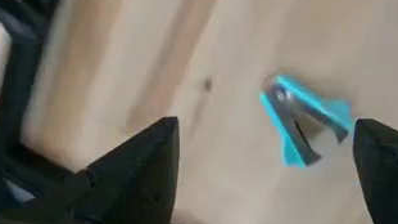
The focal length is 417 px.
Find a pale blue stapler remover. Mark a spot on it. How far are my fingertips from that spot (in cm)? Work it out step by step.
Where the fingertips would meet: pixel (270, 146), depth ~ 11.0 cm
Pale blue stapler remover: pixel (290, 118), depth ~ 26.4 cm
Forward = object depth - fingertip depth = 26.4 - 11.0 = 15.4 cm
Right of the fingertips ~ 2.7 cm
Down from the fingertips ~ 0.9 cm
Total distance = sqrt(forward**2 + right**2 + down**2) = sqrt(15.4**2 + 2.7**2 + 0.9**2) = 15.7 cm
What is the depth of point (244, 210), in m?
0.30
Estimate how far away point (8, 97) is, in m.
0.29
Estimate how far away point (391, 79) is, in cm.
24.6
